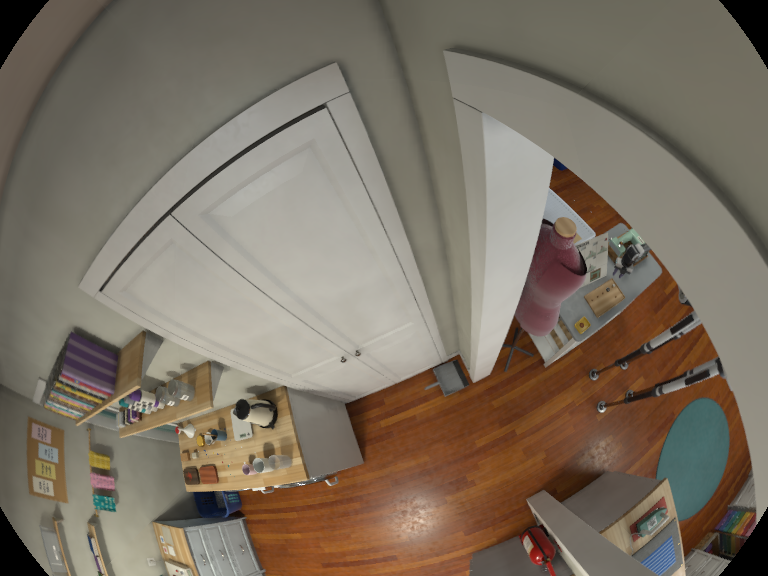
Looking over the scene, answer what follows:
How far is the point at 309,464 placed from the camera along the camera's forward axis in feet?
4.03

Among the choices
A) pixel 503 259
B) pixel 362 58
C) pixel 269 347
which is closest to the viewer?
pixel 362 58

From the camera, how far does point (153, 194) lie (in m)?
0.40

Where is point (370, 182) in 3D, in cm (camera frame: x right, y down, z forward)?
(-3.2, -25.2, 60.2)

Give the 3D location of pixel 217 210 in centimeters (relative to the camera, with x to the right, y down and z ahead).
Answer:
(-38.2, -17.8, 51.1)

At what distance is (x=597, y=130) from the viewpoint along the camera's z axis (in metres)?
0.13

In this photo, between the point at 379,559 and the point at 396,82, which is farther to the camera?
the point at 379,559

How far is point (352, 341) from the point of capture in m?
1.24

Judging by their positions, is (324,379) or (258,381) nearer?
(258,381)

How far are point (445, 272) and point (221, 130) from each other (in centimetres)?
91.1

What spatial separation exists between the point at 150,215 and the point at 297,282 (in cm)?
47.6

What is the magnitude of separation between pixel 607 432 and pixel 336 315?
2236mm

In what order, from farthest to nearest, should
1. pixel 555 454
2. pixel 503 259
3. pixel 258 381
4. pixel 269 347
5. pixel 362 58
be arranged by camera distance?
pixel 555 454, pixel 258 381, pixel 269 347, pixel 503 259, pixel 362 58

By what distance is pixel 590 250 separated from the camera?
1201 mm

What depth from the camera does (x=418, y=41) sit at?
0.29m

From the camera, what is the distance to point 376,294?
99.1cm

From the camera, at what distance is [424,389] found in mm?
2043

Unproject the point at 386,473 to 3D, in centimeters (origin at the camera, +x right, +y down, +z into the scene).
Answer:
(2.0, 148.3, 177.4)

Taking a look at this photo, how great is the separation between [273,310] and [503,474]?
1.95m

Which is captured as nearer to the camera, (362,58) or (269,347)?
(362,58)

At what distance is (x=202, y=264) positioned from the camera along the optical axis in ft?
1.96

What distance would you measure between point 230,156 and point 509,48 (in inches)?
19.81

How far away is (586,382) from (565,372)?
0.714 feet
